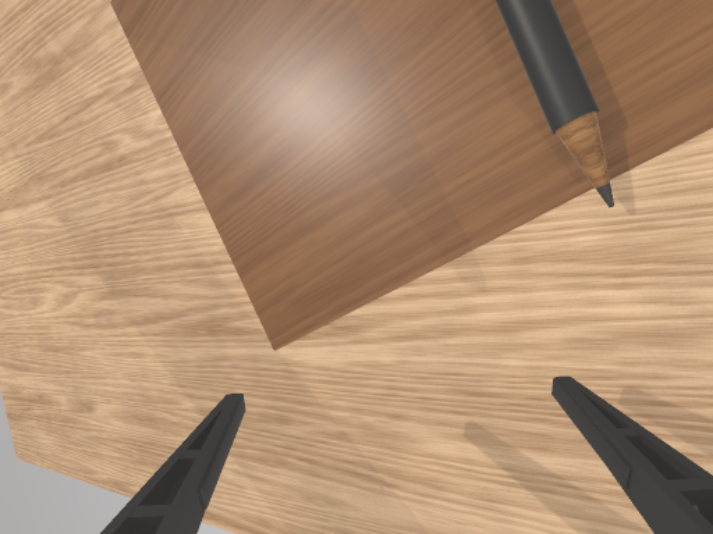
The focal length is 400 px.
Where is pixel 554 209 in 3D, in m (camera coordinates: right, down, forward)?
(0.076, -0.022, 0.154)

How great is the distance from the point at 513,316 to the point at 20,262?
0.436 m

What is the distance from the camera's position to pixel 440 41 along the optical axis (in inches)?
6.51

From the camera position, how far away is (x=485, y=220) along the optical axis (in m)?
0.167

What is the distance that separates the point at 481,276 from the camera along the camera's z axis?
6.76 inches

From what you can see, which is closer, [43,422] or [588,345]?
[588,345]

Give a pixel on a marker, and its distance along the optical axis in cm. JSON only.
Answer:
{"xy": [559, 84], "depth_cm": 13.4}

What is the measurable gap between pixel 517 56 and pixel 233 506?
1.019ft

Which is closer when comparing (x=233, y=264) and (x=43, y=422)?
(x=233, y=264)

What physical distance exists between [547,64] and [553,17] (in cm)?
1.6

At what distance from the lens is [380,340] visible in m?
0.200

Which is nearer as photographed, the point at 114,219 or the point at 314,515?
the point at 314,515

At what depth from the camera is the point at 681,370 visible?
142 millimetres

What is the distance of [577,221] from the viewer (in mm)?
151

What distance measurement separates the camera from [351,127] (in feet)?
0.625

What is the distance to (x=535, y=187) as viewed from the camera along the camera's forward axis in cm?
15.6

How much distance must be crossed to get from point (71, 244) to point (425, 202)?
303 mm

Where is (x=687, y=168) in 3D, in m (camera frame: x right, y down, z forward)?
(0.109, -0.032, 0.134)
